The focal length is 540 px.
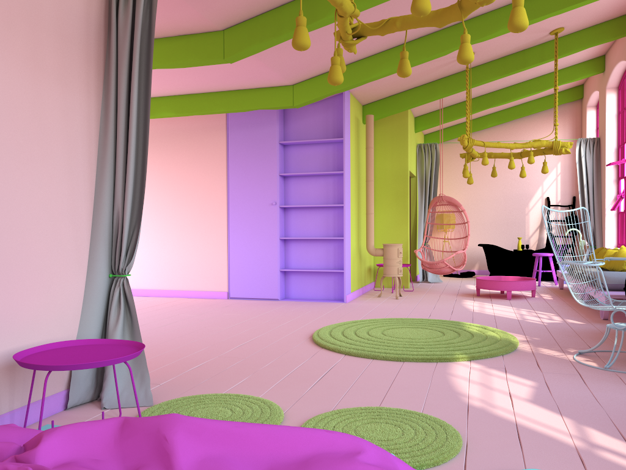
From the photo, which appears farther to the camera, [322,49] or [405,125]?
[405,125]

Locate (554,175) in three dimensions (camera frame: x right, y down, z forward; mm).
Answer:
(5303, -1435, 11920)

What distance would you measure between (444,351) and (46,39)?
355 centimetres

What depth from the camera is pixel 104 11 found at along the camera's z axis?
3517 mm

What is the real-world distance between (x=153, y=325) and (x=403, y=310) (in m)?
3.09

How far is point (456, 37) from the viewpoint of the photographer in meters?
6.45

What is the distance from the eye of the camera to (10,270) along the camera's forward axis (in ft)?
9.20

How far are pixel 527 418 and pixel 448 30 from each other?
4971 mm

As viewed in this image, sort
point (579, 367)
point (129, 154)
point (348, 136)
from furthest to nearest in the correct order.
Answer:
point (348, 136), point (579, 367), point (129, 154)

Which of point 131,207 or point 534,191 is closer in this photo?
point 131,207

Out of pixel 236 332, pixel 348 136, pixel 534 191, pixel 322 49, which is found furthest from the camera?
pixel 534 191

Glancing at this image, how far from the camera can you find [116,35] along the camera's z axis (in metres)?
3.47

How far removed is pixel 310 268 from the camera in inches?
319

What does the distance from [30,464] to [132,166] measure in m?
2.30

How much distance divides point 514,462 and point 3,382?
2515 mm

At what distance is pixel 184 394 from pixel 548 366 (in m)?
2.67

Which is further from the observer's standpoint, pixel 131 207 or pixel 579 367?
pixel 579 367

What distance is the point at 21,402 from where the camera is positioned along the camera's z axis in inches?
113

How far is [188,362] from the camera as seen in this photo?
428 centimetres

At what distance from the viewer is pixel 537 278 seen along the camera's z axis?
35.7ft

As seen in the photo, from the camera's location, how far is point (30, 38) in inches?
115

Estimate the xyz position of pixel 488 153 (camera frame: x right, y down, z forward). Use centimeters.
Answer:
(283, -142, 877)

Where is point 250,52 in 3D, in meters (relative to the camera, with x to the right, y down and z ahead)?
(-0.59, -1.78, 5.13)
